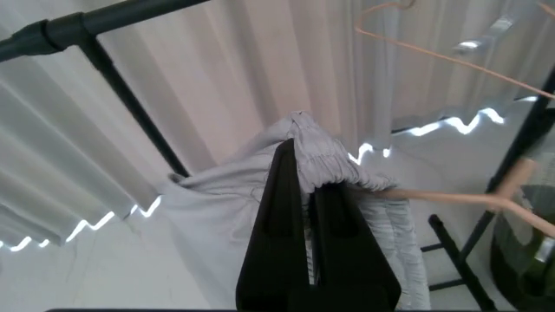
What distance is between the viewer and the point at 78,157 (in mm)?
1330

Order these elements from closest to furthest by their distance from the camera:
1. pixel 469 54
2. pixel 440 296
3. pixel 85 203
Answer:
pixel 440 296 → pixel 469 54 → pixel 85 203

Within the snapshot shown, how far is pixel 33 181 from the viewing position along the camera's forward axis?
1.373m

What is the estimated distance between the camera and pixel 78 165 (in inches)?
53.48

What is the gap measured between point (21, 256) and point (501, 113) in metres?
2.790

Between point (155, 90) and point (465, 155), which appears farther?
point (465, 155)

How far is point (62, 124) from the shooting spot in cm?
120.3

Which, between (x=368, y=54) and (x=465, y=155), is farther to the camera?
(x=465, y=155)

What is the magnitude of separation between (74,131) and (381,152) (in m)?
1.499

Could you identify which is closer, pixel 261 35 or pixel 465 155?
pixel 261 35

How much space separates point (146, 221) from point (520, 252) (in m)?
1.626

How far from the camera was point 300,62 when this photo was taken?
46.71 inches

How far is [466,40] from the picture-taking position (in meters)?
1.229

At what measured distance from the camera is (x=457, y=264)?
42.15 inches

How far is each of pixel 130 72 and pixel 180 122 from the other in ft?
1.018

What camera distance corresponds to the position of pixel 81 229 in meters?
1.648

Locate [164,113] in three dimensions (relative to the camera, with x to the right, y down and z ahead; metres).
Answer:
(-0.493, -0.191, 1.232)

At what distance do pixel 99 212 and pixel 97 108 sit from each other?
2.307 ft

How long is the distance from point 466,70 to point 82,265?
2180 mm

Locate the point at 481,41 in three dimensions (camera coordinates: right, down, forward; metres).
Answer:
(0.880, -0.498, 1.209)

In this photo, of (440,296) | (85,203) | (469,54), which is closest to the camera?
(440,296)

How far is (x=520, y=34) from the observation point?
1213 millimetres

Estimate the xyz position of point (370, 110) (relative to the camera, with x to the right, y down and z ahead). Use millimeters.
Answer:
(458, -226, 1381)
